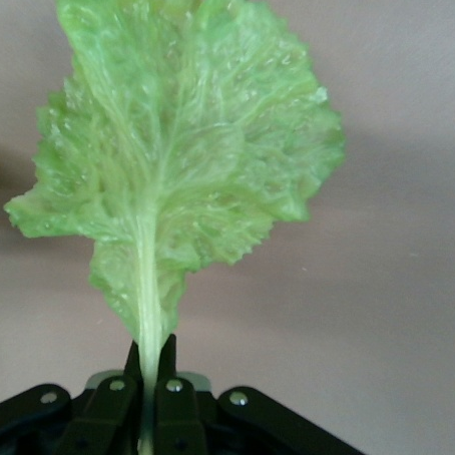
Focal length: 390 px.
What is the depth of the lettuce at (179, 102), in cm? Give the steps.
Real size ≈ 10.7 cm
Endpoints: (66, 235), (265, 4)
Size in the image = √((265 − 66)² + (235 − 4)²) = 305 px
Distance = focal length × real size ÷ size in the image = 390 × 10.7 ÷ 305 = 13.7 cm
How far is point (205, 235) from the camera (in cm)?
14.3
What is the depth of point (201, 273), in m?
0.23
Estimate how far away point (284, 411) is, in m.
0.10
